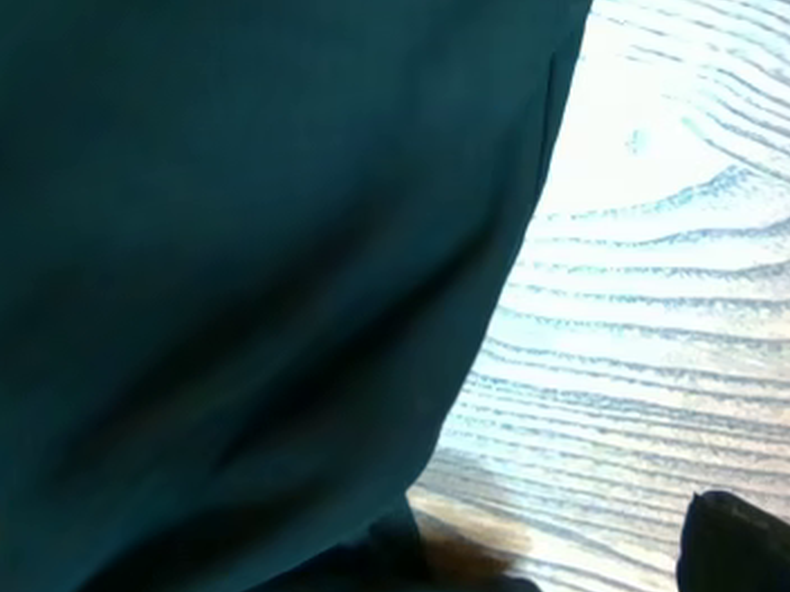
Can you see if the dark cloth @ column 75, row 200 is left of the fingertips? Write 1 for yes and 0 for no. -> 1
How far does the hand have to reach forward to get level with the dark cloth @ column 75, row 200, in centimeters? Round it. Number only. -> 11
